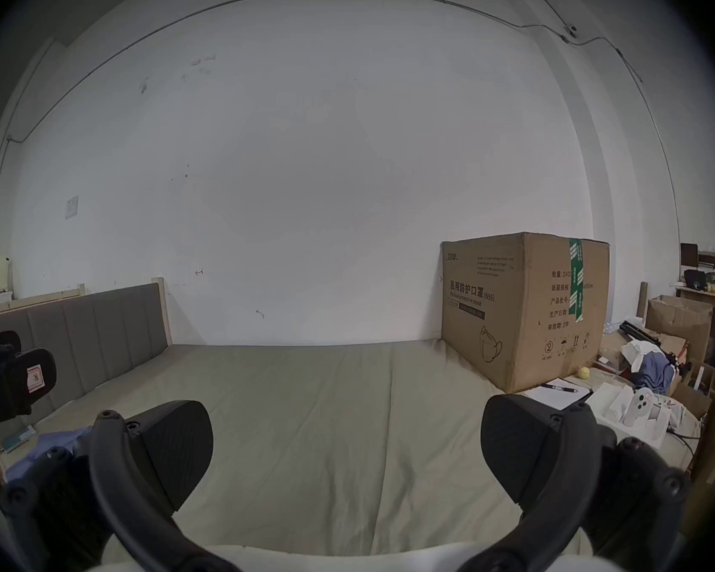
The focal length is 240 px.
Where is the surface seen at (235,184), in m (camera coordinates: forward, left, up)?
(1.061, 0.617, 0.521)

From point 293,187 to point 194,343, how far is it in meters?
1.010

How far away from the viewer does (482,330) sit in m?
0.829

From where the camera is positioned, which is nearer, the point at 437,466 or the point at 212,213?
the point at 437,466

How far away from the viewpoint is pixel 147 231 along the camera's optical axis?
1.031 m

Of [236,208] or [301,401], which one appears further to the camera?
[236,208]

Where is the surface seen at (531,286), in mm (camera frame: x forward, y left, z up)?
(591, -509, -1)

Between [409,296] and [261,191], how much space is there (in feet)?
2.982

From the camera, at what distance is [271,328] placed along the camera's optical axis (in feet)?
3.791

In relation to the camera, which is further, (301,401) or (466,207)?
(466,207)

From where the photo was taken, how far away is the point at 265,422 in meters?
0.539

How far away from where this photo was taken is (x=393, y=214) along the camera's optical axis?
114.5 cm

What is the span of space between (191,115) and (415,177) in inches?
53.71

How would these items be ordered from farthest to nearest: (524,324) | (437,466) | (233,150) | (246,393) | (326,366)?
(233,150)
(326,366)
(246,393)
(524,324)
(437,466)

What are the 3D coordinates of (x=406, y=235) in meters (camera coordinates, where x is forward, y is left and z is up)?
(1.163, -0.241, 0.248)

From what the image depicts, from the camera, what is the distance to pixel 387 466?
40.3cm

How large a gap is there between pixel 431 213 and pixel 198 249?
122.5 centimetres

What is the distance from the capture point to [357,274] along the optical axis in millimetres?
1167

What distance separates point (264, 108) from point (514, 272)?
4.569 ft

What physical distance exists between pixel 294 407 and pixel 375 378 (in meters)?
0.306

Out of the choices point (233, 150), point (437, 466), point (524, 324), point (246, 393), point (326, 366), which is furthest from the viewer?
point (233, 150)

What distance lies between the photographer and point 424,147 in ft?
3.623

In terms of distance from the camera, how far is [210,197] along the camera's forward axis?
105.5 centimetres
